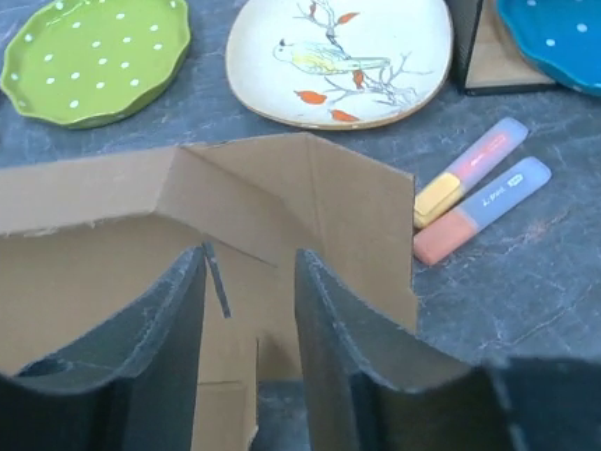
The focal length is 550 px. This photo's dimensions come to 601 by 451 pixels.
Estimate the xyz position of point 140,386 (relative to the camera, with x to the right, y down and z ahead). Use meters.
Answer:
(-0.020, 0.020, 0.068)

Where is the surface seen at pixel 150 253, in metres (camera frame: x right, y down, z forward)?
(-0.083, 0.015, 0.298)

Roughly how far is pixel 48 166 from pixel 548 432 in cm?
24.9

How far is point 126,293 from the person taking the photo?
320 millimetres

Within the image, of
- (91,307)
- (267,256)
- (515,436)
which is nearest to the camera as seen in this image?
(515,436)

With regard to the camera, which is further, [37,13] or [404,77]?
[37,13]

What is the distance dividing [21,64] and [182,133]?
20.0 cm

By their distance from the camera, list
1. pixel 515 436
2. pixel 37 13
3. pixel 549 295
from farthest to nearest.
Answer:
1. pixel 37 13
2. pixel 549 295
3. pixel 515 436

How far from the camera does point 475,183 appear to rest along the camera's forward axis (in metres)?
0.41

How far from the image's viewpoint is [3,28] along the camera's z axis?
0.57 meters

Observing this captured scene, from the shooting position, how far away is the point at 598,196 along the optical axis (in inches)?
15.84

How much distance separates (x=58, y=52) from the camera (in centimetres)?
52.5

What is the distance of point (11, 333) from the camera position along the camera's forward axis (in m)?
0.34

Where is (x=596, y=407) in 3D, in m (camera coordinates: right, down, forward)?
(0.017, 0.011, 0.035)

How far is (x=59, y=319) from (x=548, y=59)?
40.1 centimetres

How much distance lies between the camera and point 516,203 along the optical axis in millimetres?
397

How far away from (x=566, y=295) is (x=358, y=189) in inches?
7.58

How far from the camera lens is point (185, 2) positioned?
517 millimetres

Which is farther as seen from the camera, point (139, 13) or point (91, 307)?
point (139, 13)

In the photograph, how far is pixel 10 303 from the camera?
1.072 ft

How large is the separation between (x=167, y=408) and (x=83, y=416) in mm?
42

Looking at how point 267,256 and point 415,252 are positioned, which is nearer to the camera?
point 267,256

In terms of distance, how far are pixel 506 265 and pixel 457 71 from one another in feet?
0.55
